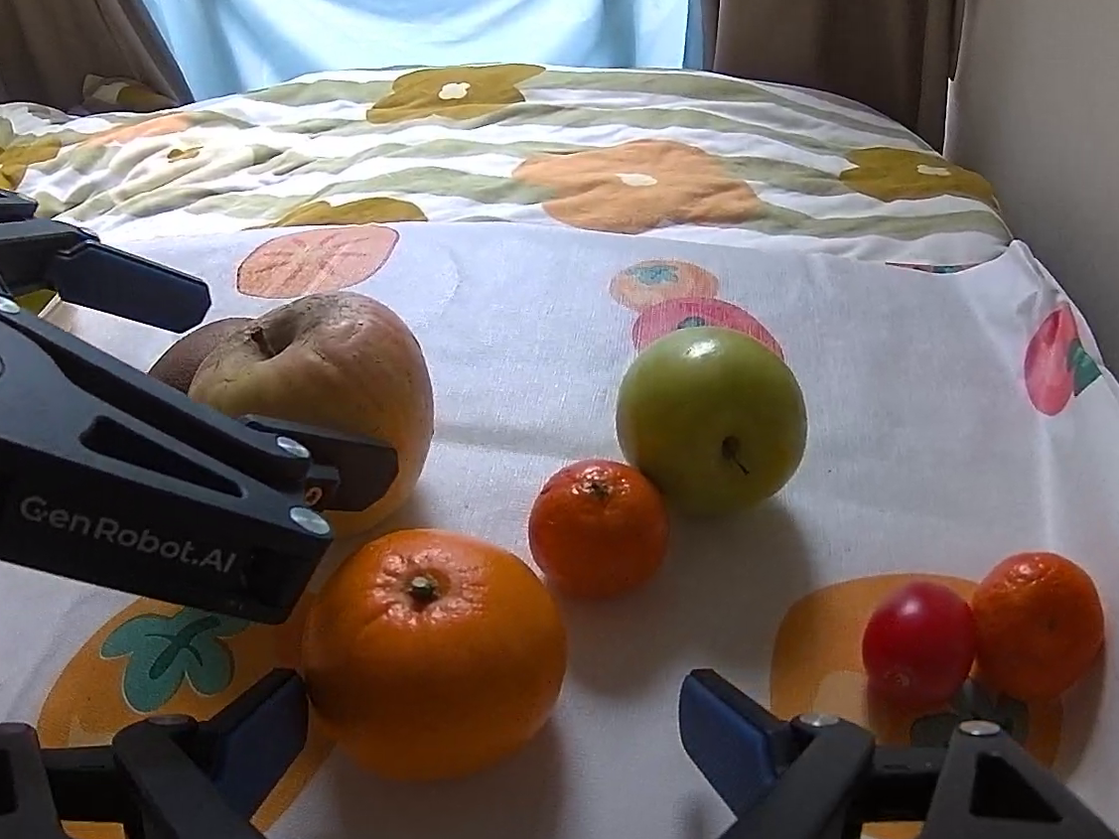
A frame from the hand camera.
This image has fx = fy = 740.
From the image, the width of the large orange located at (436, 640) is estimated at 5 cm.
The real-world distance between the russet apple located at (337, 362) and the large orange located at (436, 640) is approximately 9 cm.
The distance between the camera and the cherry tomato located at (921, 631) comes out to 16 cm.
